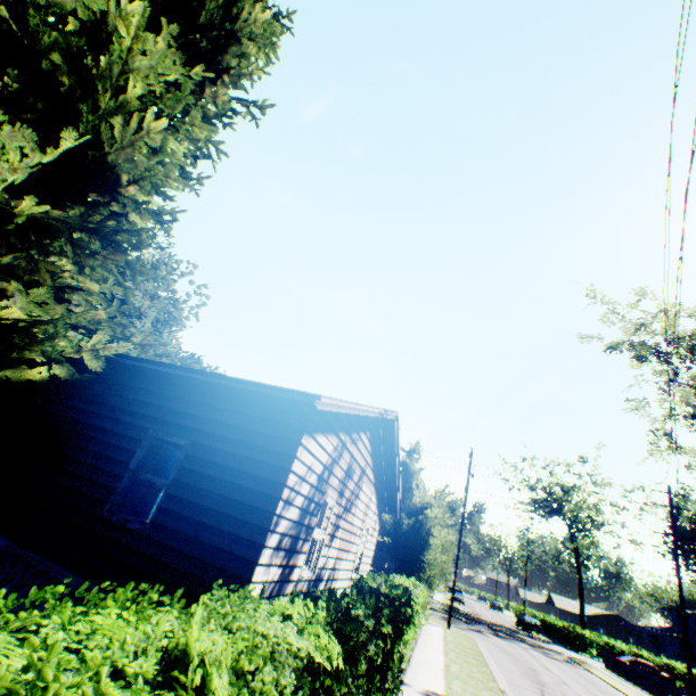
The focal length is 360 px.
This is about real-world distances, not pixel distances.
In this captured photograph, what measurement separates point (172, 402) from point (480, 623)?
41815mm

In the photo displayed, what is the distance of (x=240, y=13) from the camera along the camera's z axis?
352 inches

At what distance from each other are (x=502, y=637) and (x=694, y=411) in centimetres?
2338

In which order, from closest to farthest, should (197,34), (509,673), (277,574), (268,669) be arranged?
(268,669), (277,574), (197,34), (509,673)

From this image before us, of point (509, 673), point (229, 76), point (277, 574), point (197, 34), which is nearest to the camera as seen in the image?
point (277, 574)

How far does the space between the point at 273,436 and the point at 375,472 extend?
6.92m

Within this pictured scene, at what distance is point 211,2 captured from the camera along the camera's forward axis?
29.5 feet

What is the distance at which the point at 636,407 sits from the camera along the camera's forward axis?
1805cm

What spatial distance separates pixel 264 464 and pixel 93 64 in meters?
7.82

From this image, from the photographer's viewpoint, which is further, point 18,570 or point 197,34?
point 197,34

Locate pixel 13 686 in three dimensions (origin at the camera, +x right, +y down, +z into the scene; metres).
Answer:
(-1.23, 1.25, 1.34)

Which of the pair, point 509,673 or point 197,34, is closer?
point 197,34

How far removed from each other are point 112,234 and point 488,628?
4293cm

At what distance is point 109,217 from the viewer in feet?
27.3

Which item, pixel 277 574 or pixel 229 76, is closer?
pixel 277 574

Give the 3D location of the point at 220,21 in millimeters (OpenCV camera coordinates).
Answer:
(-3280, -8358, 9182)

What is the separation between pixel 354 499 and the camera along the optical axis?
10.3 metres

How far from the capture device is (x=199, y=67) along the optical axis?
8505mm

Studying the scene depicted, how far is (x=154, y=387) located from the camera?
7594 millimetres

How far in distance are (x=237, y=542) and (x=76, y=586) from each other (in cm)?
266

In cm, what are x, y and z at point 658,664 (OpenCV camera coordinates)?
(3363, 3437, 4046)

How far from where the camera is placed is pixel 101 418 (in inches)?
294

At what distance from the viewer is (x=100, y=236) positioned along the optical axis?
601 centimetres
